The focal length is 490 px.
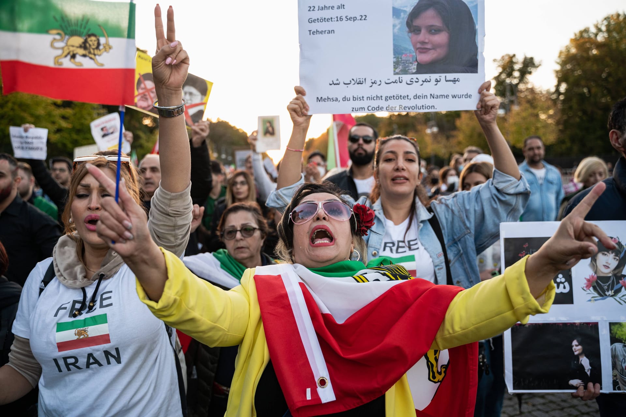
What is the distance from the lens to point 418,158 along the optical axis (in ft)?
11.4

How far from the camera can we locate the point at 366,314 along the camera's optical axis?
199 cm

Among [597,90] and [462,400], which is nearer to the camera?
[462,400]

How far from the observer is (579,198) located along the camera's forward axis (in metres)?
2.81

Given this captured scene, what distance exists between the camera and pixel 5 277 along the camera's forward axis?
2.76 m

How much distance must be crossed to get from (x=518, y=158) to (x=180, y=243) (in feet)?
109

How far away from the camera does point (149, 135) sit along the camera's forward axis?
143 feet

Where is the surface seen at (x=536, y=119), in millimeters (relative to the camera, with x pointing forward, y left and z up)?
(33938, -15651, 6235)

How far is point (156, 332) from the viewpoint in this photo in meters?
2.18

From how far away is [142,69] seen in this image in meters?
4.82

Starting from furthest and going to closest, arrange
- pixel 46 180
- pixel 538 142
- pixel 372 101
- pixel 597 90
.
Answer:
pixel 597 90 → pixel 538 142 → pixel 46 180 → pixel 372 101

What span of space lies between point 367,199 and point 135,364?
2110mm

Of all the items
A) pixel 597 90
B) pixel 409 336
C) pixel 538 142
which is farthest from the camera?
pixel 597 90

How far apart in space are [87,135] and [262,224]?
1242 inches

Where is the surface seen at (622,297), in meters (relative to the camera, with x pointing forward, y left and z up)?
(2.69, -1.72, -0.49)

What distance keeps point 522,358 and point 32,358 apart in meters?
2.56

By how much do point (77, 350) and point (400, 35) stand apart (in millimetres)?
2545

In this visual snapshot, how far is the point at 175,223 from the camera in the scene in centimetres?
217

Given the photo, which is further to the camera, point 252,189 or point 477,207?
point 252,189

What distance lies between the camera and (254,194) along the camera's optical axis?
19.7ft

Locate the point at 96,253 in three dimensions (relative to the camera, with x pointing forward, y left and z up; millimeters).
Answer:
(2314, 1035, -215)

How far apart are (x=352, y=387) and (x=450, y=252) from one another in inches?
61.6
